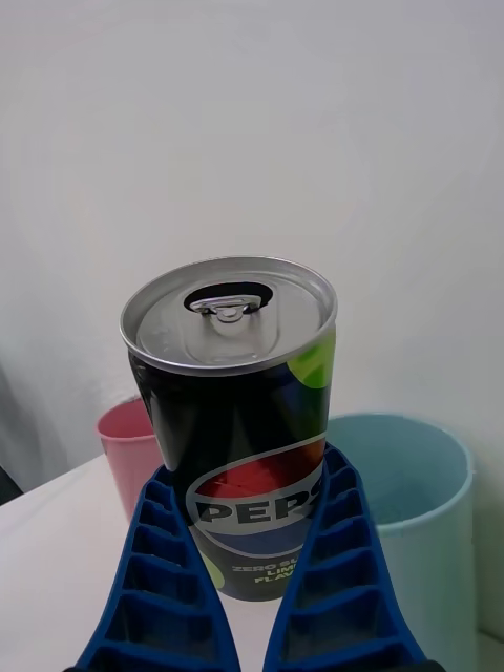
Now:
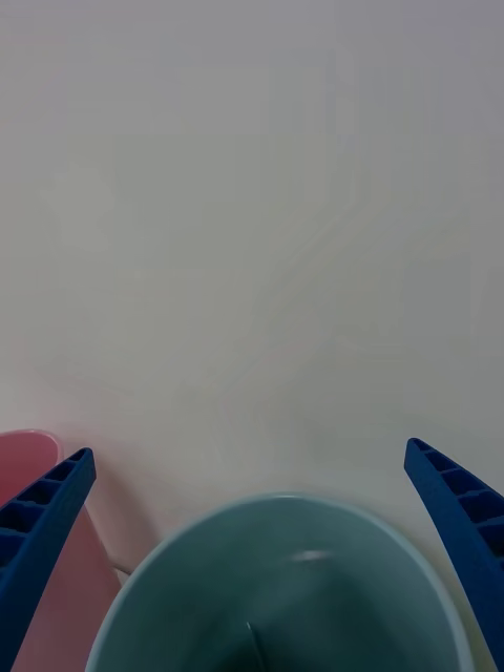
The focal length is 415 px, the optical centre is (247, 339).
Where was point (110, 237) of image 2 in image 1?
[283, 253]
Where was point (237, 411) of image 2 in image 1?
[350, 361]
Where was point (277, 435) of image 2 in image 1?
[375, 376]
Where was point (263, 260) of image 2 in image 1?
[374, 265]
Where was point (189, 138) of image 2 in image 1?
[338, 199]
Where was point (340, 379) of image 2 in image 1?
[416, 334]
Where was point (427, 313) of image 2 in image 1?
[466, 293]
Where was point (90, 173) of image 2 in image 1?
[277, 217]
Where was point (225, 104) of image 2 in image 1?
[359, 183]
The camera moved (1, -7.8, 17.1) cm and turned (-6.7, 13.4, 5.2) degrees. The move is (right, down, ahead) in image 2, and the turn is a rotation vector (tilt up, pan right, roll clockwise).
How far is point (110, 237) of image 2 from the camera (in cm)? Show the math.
Match in image 1: (283, 253)
Lens distortion: small
With the camera's turn undone = (283, 253) rotated by (6.7, -13.4, -5.2) degrees = (174, 201)
Disparity in x = 174 - 110 = 64 px
Pixels from centre = 174 - 247 = -73 px
Depth = (focal length · move right - pixels from centre · move ahead) / disparity = (415 · 1 - (-73) · 17.1) / 64 = (415 - (-1248.3)) / 64 = 1663.3 / 64 = 26.0 cm
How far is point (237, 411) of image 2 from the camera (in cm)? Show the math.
Match in image 1: (350, 361)
Lens distortion: small
With the camera's turn undone = (350, 361) rotated by (6.7, -13.4, -5.2) degrees = (250, 308)
Disparity in y = 308 - 411 = -103 px
Pixels from centre = 308 - 339 = -31 px
Depth = (focal length · move down - pixels from centre · move ahead) / disparity = (415 · (-7.8) - (-31) · 17.1) / (-103) = (-3237 - (-530.1)) / (-103) = -2706.9 / (-103) = 26.3 cm
